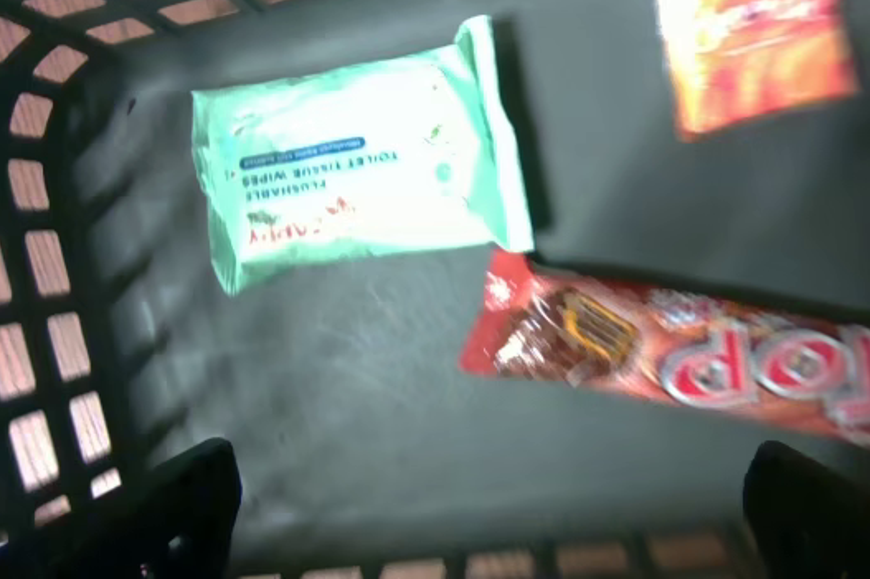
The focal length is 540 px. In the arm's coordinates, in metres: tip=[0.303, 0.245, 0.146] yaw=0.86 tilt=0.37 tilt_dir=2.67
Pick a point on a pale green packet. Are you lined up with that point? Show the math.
Pale green packet: pixel (357, 160)
Where the gripper would land: (511, 341)
Gap right in the picture ≈ -0.059 m
Gap up in the picture ≈ 0.068 m
Picture right, in the arm's axes = (cos(yaw), sin(yaw)) = (cos(0.86), sin(0.86)) = (0.652, 0.758)
Picture up, in the arm's axes = (-sin(yaw), cos(yaw)) = (-0.758, 0.652)
Move = gap right · picture right + gap up · picture up = -0.059 · (0.652, 0.758) + 0.068 · (-0.758, 0.652) = (-0.090, 0.000) m
Target = tip + move = (0.303, 0.245) + (-0.090, 0.000) = (0.213, 0.245) m
Distance to move = √((-0.090)² + 0.000²) = 0.090 m
Lined up (within 0.02 m)? 0.090 ≥ 0.02, so no
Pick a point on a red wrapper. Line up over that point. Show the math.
Red wrapper: pixel (651, 342)
Where the gripper would land: (511, 341)
Gap right in the picture ≈ 0.053 m
Gap up in the picture ≈ 0.002 m
Picture right, in the arm's axes = (cos(yaw), sin(yaw)) = (cos(0.86), sin(0.86)) = (0.652, 0.758)
Picture up, in the arm's axes = (-sin(yaw), cos(yaw)) = (-0.758, 0.652)
Move = gap right · picture right + gap up · picture up = 0.053 · (0.652, 0.758) + 0.002 · (-0.758, 0.652) = (0.033, 0.041) m
Target = tip + move = (0.303, 0.245) + (0.033, 0.041) = (0.336, 0.286) m
Distance to move = √(0.033² + 0.041²) = 0.053 m
Already lined up (within 0.02 m)? 0.053 ≥ 0.02, so no
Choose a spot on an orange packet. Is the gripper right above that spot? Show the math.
Orange packet: pixel (756, 45)
Where the gripper would land: (511, 341)
Gap right in the picture ≈ 0.082 m
Gap up in the picture ≈ 0.107 m
Picture right, in the arm's axes = (cos(yaw), sin(yaw)) = (cos(0.86), sin(0.86)) = (0.652, 0.758)
Picture up, in the arm's axes = (-sin(yaw), cos(yaw)) = (-0.758, 0.652)
Move = gap right · picture right + gap up · picture up = 0.082 · (0.652, 0.758) + 0.107 · (-0.758, 0.652) = (-0.028, 0.132) m
Target = tip + move = (0.303, 0.245) + (-0.028, 0.132) = (0.275, 0.377) m
Distance to move = √((-0.028)² + 0.132²) = 0.135 m
Lined up (within 0.02 m)? 0.135 ≥ 0.02, so no
